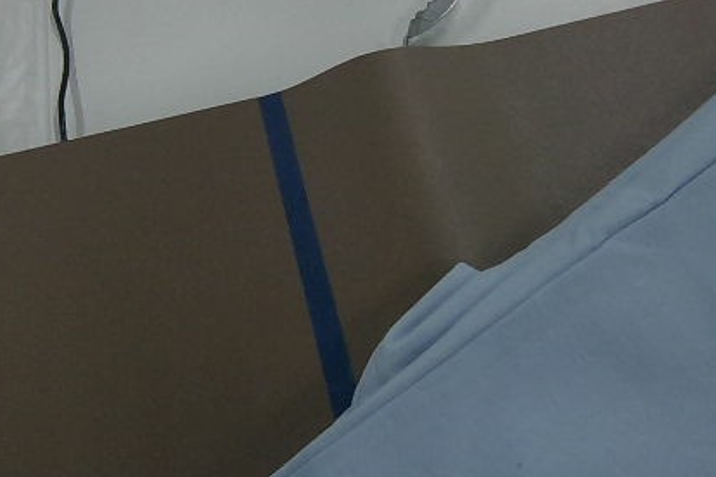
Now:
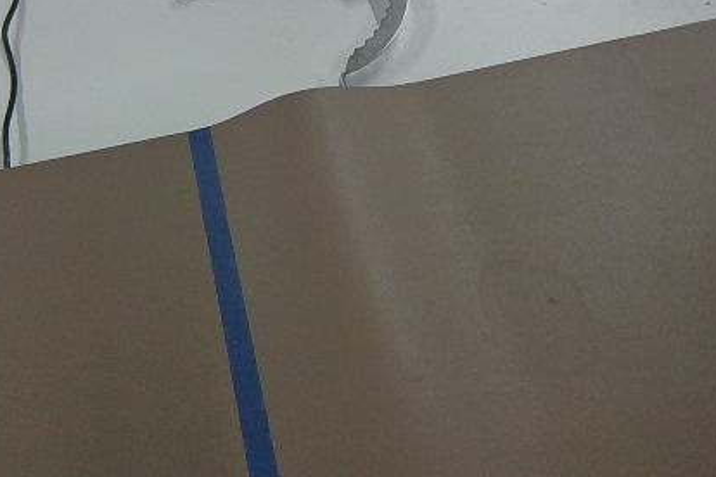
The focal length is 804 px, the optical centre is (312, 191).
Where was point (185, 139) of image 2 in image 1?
[256, 105]
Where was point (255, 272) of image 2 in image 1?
[335, 241]
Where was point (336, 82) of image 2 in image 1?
[400, 46]
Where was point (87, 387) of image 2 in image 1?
[167, 362]
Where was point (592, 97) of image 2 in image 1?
[685, 51]
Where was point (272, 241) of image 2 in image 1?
[352, 208]
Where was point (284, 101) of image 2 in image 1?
[357, 62]
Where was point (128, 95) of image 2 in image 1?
[183, 66]
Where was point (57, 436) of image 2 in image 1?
[139, 412]
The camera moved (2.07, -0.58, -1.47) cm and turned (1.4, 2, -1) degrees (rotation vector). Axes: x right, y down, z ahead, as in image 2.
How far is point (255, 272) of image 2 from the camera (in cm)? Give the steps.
Same point in image 1: (335, 241)
Lens distortion: small
Without the rotation = (335, 241) rotated by (-1.4, -2, 1) degrees = (306, 261)
Shift in x = 306 - 255 = 51 px
Pixels from centre = 306 - 312 = -6 px
Depth = (focal length * move right - pixels from centre * move ahead) / shift = (804 * 2.07 - (-6) * (-1.47)) / 51 = (1664.28 - 8.82) / 51 = 1655.46 / 51 = 32.5 cm
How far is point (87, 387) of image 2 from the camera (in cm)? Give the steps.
Same point in image 1: (167, 362)
Lens distortion: small
Without the rotation = (167, 362) rotated by (-1.4, -2, 1) degrees = (134, 381)
Shift in x = 134 - 87 = 47 px
Pixels from centre = 134 - 312 = -178 px
Depth = (focal length * move right - pixels from centre * move ahead) / shift = (804 * 2.07 - (-178) * (-1.47)) / 47 = (1664.28 - 261.66) / 47 = 1402.62 / 47 = 29.8 cm
